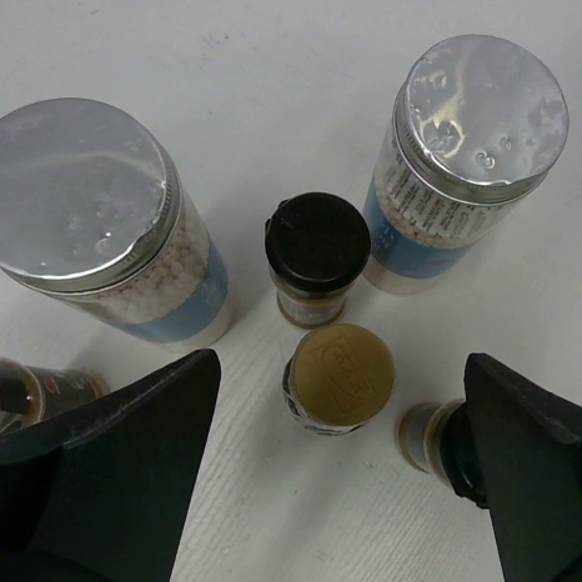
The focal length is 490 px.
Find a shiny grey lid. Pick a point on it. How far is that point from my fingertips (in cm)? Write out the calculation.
Where the fingertips would meet: pixel (341, 363), depth ≈ 14.9 cm
Shiny grey lid: pixel (71, 186), depth ≈ 13.4 cm
Ahead = object depth - fingertip depth = 13.4 - 14.9 = -1.5 cm
Right of the fingertips ≈ -7.4 cm
Down from the fingertips ≈ -5.0 cm
Distance = √(ahead² + right² + down²) = √((-1.5)² + (-7.4)² + (-5.0)²) = 9.1 cm
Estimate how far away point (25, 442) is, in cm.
7.8
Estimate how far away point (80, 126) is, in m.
0.138
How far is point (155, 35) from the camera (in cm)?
31.2
